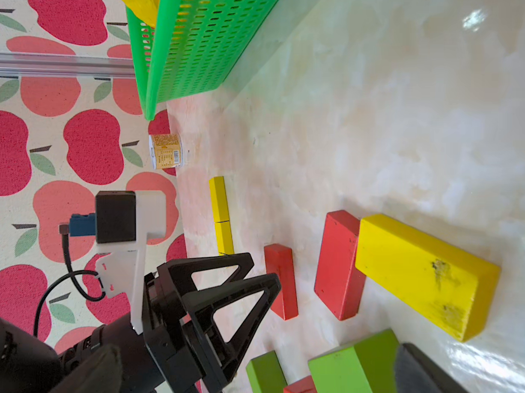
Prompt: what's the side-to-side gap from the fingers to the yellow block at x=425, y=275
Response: Something like 7.6 centimetres to the right.

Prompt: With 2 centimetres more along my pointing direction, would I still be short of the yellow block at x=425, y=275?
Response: Yes.

